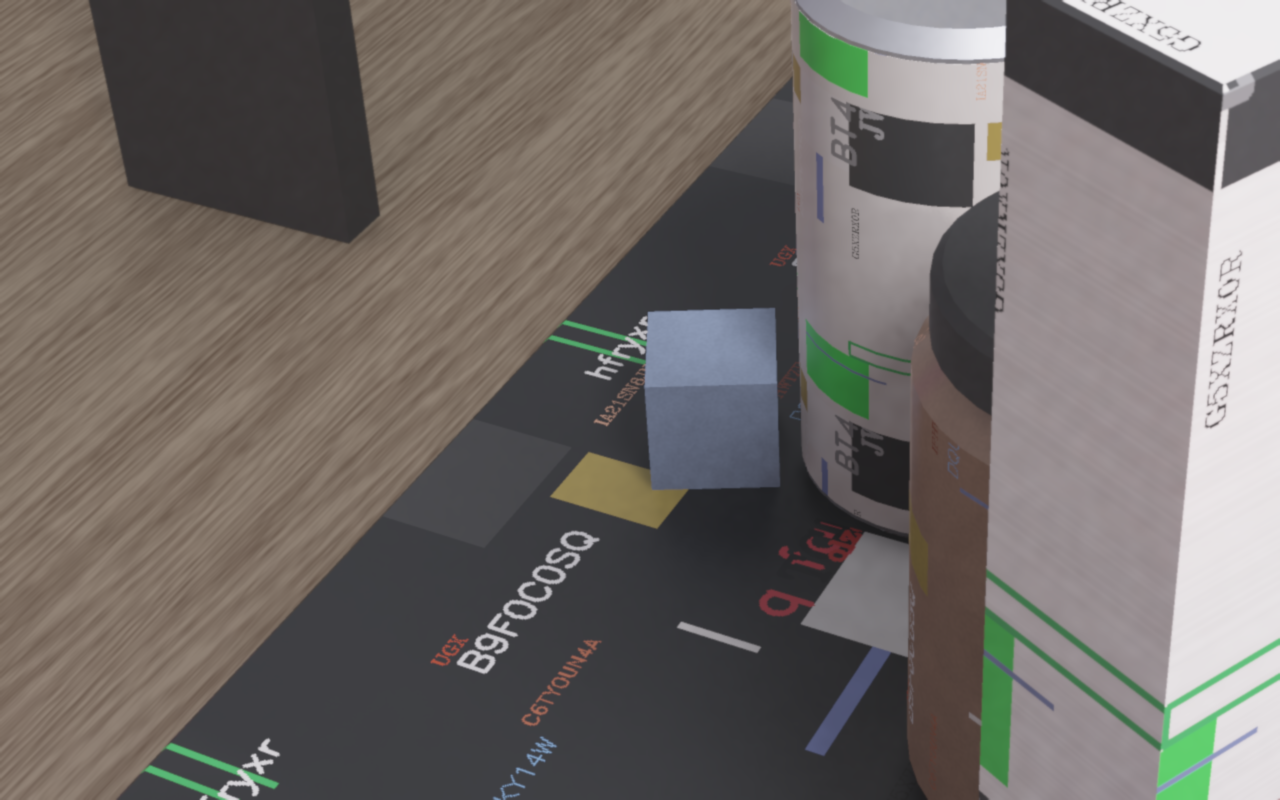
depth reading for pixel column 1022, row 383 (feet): 1.1
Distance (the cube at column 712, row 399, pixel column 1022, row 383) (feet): 0.7
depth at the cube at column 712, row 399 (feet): 1.7
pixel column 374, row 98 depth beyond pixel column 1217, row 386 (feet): 6.9
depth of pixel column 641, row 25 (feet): 8.1
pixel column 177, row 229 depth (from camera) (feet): 7.3
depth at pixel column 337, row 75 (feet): 6.9
